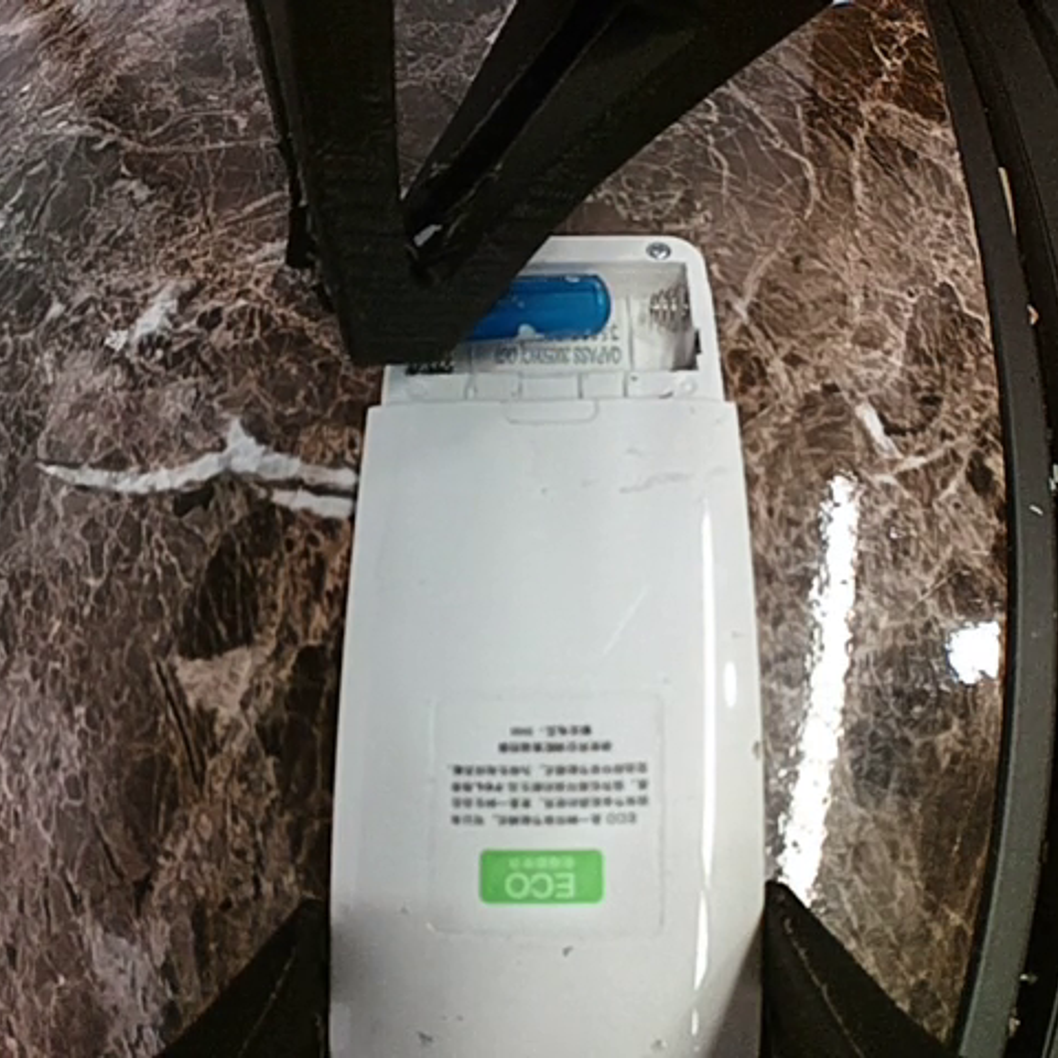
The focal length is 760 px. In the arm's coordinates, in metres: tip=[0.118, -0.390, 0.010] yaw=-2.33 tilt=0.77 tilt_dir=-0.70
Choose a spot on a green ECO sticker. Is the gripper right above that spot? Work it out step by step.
Green ECO sticker: at (532, 876)
Spot straight below the gripper: (544, 932)
Offset right in the image ≈ -0.001 m
Offset up in the image ≈ 0.010 m
Image right, in the arm's axes = (cos(yaw), sin(yaw)) = (cos(-2.33), sin(-2.33)) = (-0.688, -0.725)
Image up, in the arm's axes = (-sin(yaw), cos(yaw)) = (0.725, -0.688)
Move = offset right · image right + offset up · image up = -0.001 · (-0.688, -0.725) + 0.010 · (0.725, -0.688) = (0.008, -0.006) m
New position = tip + move = (0.118, -0.390) + (0.008, -0.006) = (0.126, -0.396) m
Distance to move = √(0.008² + (-0.006)²) = 0.010 m
Lined up (within 0.02 m)? 0.010 < 0.02, so yes
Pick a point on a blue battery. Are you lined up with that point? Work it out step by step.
Blue battery: at (541, 307)
Spot straight below the gripper: (544, 932)
Offset right in the image ≈ 0.002 m
Offset up in the image ≈ 0.091 m
Image right, in the arm's axes = (cos(yaw), sin(yaw)) = (cos(-2.33), sin(-2.33)) = (-0.688, -0.725)
Image up, in the arm's axes = (-sin(yaw), cos(yaw)) = (0.725, -0.688)
Move = offset right · image right + offset up · image up = 0.002 · (-0.688, -0.725) + 0.091 · (0.725, -0.688) = (0.065, -0.064) m
New position = tip + move = (0.118, -0.390) + (0.065, -0.064) = (0.183, -0.454) m
Distance to move = √(0.065² + (-0.064)²) = 0.091 m
Lined up (within 0.02 m)? 0.091 ≥ 0.02, so no
